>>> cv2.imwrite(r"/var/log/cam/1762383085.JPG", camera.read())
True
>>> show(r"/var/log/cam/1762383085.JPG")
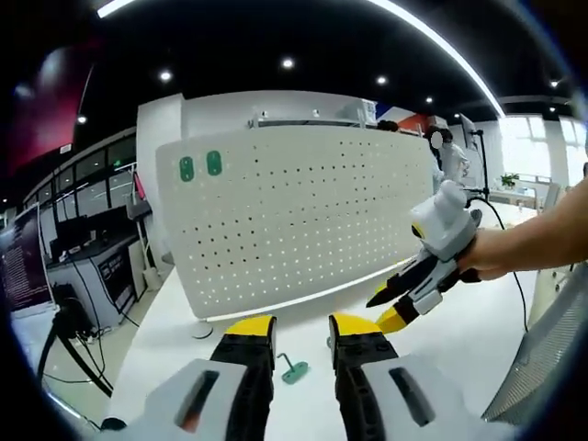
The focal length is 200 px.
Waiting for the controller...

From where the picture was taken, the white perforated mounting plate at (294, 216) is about 376 mm away.
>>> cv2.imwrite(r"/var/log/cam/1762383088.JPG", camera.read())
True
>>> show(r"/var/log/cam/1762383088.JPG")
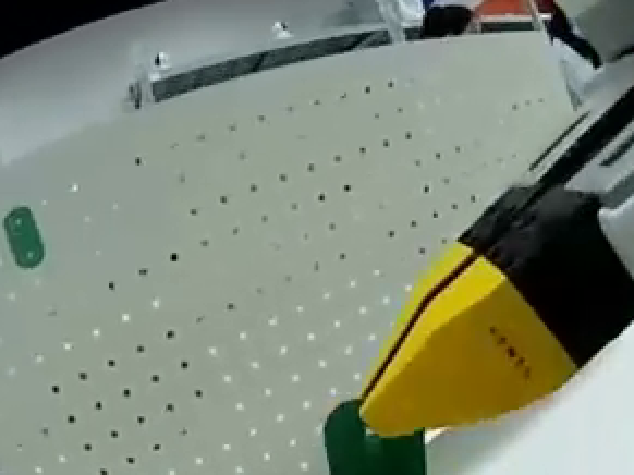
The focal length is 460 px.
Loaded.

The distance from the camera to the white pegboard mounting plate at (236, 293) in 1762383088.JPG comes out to 352 mm.
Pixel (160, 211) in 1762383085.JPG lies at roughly 2020 mm from the camera.
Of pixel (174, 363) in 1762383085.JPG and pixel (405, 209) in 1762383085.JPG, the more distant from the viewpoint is pixel (405, 209) in 1762383085.JPG.
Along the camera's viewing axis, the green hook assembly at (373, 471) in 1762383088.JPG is 103 mm out.
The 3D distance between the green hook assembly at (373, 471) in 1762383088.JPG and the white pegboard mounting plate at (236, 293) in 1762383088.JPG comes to 261 mm.
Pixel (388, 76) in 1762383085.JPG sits 2453 mm from the camera.
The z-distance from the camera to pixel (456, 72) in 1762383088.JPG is 439 mm.
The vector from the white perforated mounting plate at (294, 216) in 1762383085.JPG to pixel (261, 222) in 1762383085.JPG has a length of 65 mm.
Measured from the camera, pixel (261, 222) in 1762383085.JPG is 357 mm away.
